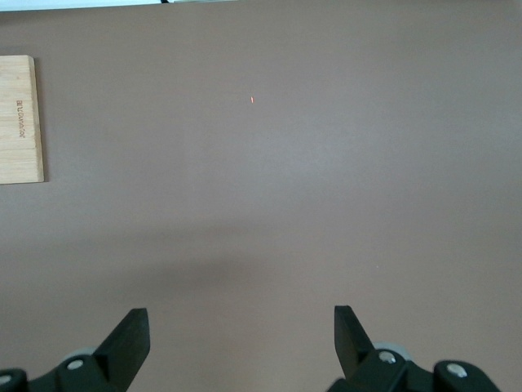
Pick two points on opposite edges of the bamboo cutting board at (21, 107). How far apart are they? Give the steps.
Real span ≈ 23.6 cm
Opposite edges: (21, 55), (21, 182)
Span in pixels = 182 - 55 = 127 px
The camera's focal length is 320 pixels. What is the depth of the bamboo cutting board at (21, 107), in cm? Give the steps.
Depth = focal length × real span / span in pixels = 320 × 23.6 / 127 = 59.5 cm
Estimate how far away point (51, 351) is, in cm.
63.0
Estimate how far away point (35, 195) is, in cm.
61.4
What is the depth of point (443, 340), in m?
0.641
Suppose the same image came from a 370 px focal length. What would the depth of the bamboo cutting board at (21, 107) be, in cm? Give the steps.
Depth = focal length × real span / span in pixels = 370 × 23.6 / 127 = 68.8 cm
